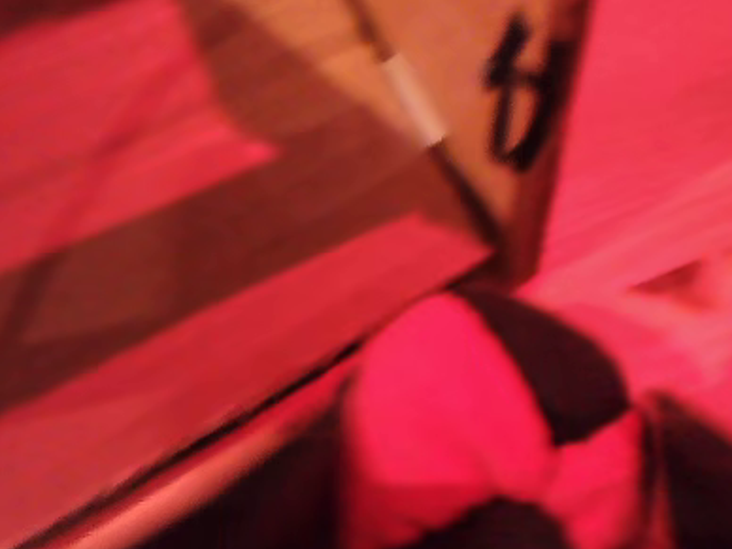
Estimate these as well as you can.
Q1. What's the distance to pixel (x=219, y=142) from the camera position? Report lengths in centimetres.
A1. 16.5 centimetres

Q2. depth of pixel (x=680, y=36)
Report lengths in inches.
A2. 8.7 inches

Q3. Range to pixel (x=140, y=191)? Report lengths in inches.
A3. 6.4 inches

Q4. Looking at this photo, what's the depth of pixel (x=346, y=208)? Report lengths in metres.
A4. 0.168 metres

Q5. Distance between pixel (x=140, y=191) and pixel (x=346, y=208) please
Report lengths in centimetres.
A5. 3.8 centimetres

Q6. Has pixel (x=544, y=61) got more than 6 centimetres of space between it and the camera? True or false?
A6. True

